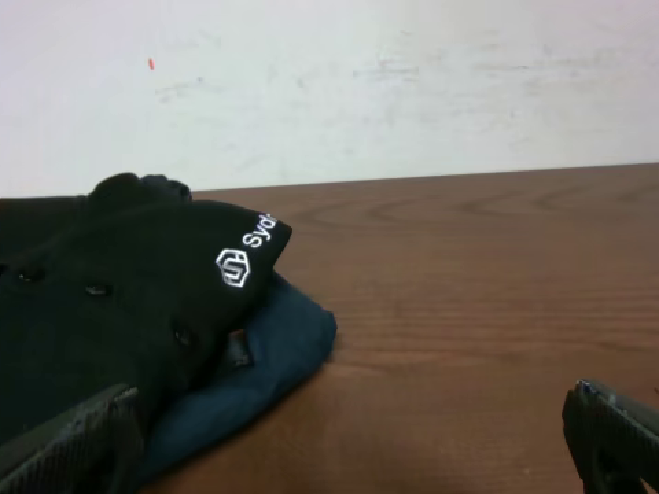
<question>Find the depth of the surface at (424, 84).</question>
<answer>The depth is 55.3 centimetres.</answer>
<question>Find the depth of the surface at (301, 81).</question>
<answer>The depth is 55.3 centimetres.</answer>
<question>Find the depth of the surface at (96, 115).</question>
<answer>The depth is 57.7 centimetres.</answer>
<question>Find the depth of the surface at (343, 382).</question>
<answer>The depth is 31.7 centimetres.</answer>
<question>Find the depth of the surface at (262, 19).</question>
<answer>The depth is 52.1 centimetres.</answer>
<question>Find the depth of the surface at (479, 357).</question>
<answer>The depth is 32.7 centimetres.</answer>
